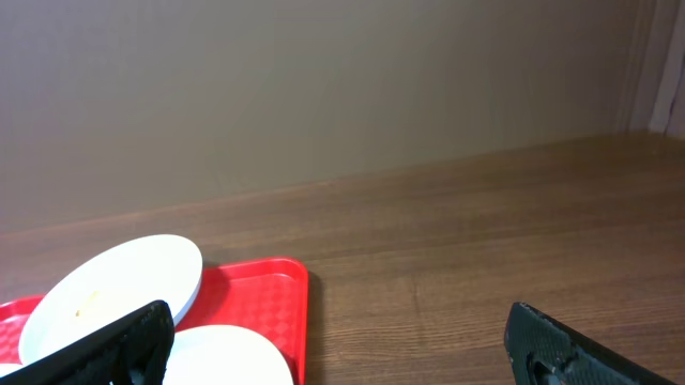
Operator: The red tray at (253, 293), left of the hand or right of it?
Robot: left
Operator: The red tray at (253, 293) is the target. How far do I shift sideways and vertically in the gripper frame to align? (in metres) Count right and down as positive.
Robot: [-0.097, 0.192]
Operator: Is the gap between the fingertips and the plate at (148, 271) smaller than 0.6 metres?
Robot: Yes.
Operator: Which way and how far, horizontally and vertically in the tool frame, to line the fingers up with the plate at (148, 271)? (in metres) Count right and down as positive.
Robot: [-0.237, 0.194]
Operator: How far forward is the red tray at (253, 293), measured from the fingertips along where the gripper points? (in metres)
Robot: 0.230
